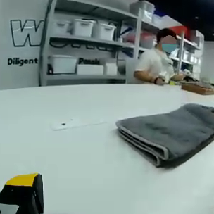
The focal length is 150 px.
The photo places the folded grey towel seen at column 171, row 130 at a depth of 0.31 metres.
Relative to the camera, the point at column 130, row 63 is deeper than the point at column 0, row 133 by 1.43 metres.
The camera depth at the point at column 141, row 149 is 0.26 metres.
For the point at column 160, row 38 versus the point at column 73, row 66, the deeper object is the point at column 73, row 66.
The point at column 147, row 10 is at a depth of 2.39 metres.
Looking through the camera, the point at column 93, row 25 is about 2.10 metres away.
